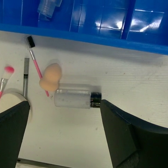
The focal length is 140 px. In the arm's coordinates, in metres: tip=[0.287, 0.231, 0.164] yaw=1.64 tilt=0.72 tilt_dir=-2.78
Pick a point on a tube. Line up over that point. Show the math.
Tube: pixel (74, 98)
Going straight down, the gripper lands at: (83, 81)
Gap right in the image ≈ -0.014 m
Gap up in the image ≈ -0.026 m
Image right, in the arm's axes = (cos(yaw), sin(yaw)) = (cos(1.64), sin(1.64)) = (-0.069, 0.998)
Image up, in the arm's axes = (-sin(yaw), cos(yaw)) = (-0.998, -0.069)
Move = gap right × image right + gap up × image up = -0.014 × (-0.069, 0.998) + (-0.026) × (-0.998, -0.069) = (0.027, -0.012) m
New position = tip + move = (0.287, 0.231) + (0.027, -0.012) = (0.314, 0.219) m
Length of the move = √(0.027² + (-0.012)²) = 0.030 m
Lined up before moving (within 0.02 m)? 0.030 ≥ 0.02, so no
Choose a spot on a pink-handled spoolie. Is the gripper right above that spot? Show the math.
Pink-handled spoolie: pixel (34, 59)
Going straight down, the gripper lands at: (83, 81)
Gap right in the image ≈ -0.104 m
Gap up in the image ≈ 0.046 m
Image right, in the arm's axes = (cos(yaw), sin(yaw)) = (cos(1.64), sin(1.64)) = (-0.069, 0.998)
Image up, in the arm's axes = (-sin(yaw), cos(yaw)) = (-0.998, -0.069)
Move = gap right × image right + gap up × image up = -0.104 × (-0.069, 0.998) + 0.046 × (-0.998, -0.069) = (-0.039, -0.107) m
New position = tip + move = (0.287, 0.231) + (-0.039, -0.107) = (0.248, 0.124) m
Length of the move = √((-0.039)² + (-0.107)²) = 0.114 m
Lined up (within 0.02 m)? 0.114 ≥ 0.02, so no
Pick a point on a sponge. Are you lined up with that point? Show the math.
Sponge: pixel (50, 76)
Going straight down, the gripper lands at: (83, 81)
Gap right in the image ≈ -0.059 m
Gap up in the image ≈ 0.015 m
Image right, in the arm's axes = (cos(yaw), sin(yaw)) = (cos(1.64), sin(1.64)) = (-0.069, 0.998)
Image up, in the arm's axes = (-sin(yaw), cos(yaw)) = (-0.998, -0.069)
Move = gap right × image right + gap up × image up = -0.059 × (-0.069, 0.998) + 0.015 × (-0.998, -0.069) = (-0.011, -0.060) m
New position = tip + move = (0.287, 0.231) + (-0.011, -0.060) = (0.276, 0.171) m
Length of the move = √((-0.011)² + (-0.060)²) = 0.061 m
Lined up (within 0.02 m)? 0.061 ≥ 0.02, so no
